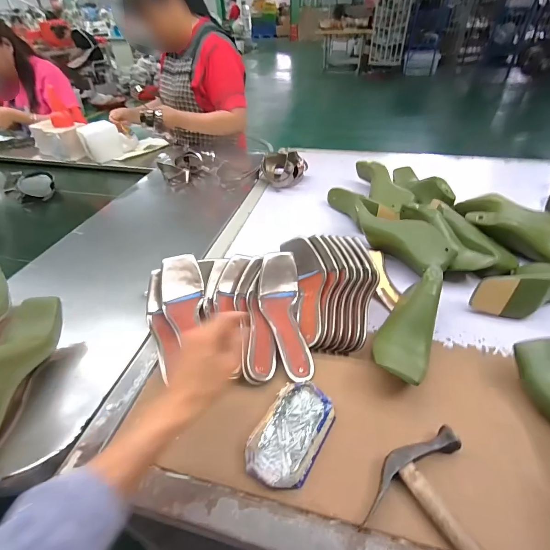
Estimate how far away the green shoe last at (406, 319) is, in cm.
50.4
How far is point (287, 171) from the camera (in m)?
0.924
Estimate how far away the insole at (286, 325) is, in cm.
54.7
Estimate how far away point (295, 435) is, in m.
0.399
